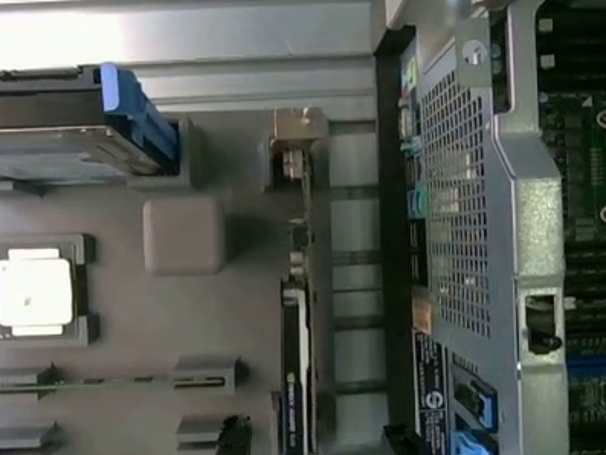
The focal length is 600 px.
| distance between the spot at pixel (x=544, y=95) and the spot at pixel (x=539, y=194) (millimeters) | 175 |
| camera-nearest of the spot at pixel (x=325, y=151) and the spot at pixel (x=504, y=205) | spot at pixel (x=504, y=205) |
| lens-to-spot at pixel (x=237, y=260) distance (millimeters) | 363 |
| the spot at pixel (x=367, y=220) distance from lens (millimeters) | 373 |
| the spot at pixel (x=544, y=95) depth (millimeters) | 355 |
